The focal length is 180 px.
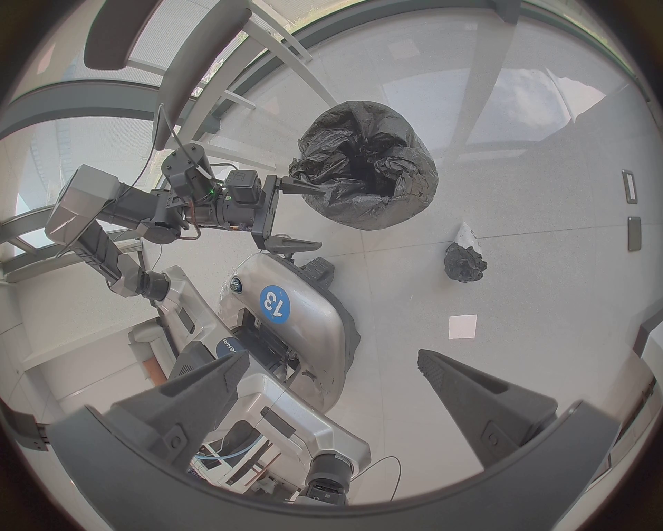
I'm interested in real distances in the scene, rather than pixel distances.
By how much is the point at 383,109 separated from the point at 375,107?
0.050ft

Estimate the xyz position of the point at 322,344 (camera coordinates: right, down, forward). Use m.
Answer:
(-0.022, 0.190, 0.410)

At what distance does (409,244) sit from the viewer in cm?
49.6

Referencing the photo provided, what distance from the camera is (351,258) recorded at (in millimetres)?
587

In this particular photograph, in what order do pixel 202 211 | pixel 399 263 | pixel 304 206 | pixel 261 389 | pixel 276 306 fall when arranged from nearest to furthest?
pixel 202 211, pixel 261 389, pixel 276 306, pixel 399 263, pixel 304 206

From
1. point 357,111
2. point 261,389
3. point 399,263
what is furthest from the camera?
point 399,263

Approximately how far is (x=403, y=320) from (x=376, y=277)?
17.1 cm

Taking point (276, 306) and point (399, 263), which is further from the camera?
point (399, 263)

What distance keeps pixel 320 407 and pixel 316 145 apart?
2.253 feet

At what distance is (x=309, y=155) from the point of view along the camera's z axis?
301 mm

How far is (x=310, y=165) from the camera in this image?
312 mm

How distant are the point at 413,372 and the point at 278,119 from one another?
1.116 metres

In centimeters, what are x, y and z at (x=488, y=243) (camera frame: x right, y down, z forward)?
(42.9, -6.0, 39.0)

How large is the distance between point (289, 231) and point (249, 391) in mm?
539

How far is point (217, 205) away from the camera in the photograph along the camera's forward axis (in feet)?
0.715

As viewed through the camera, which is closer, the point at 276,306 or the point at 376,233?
the point at 276,306

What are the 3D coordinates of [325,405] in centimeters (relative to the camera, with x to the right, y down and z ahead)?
(-1.8, 42.5, 46.2)

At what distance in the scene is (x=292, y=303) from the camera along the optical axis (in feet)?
1.337

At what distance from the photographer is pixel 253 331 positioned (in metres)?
0.534

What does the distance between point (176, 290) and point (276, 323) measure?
1.083 ft

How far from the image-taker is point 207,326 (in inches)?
15.22

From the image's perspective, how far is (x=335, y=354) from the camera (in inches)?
16.41

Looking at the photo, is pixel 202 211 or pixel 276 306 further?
pixel 276 306
